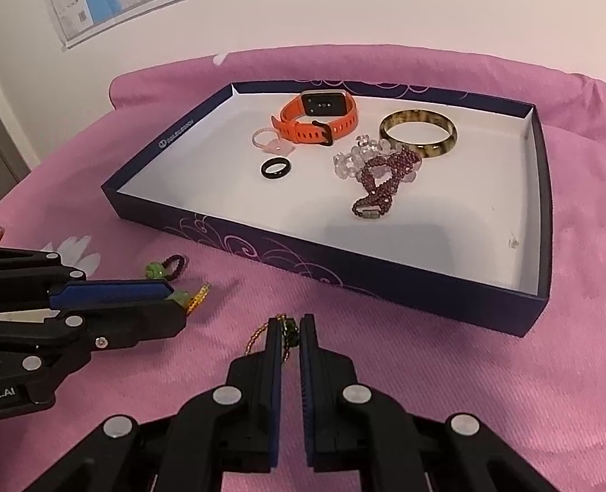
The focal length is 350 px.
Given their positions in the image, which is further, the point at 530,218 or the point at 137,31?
the point at 137,31

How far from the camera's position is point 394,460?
0.058 meters

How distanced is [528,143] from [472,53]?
121 mm

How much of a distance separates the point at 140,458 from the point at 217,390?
26mm

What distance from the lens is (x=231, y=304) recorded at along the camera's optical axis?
183mm

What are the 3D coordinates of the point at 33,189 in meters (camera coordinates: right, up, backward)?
(-0.353, 0.074, -0.354)

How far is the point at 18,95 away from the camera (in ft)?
2.685

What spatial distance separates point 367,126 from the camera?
275 mm

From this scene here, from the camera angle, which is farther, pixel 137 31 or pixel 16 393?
pixel 137 31

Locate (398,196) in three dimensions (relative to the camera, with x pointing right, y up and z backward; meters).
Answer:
(0.060, 0.031, -0.213)

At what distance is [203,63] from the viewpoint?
0.419 meters

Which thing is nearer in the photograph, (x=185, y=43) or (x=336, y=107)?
(x=336, y=107)

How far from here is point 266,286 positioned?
0.611 ft

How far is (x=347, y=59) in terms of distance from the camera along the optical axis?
0.330 m

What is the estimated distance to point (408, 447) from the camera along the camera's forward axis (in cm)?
6.1

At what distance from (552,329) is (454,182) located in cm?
11.6

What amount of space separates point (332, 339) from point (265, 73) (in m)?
0.344
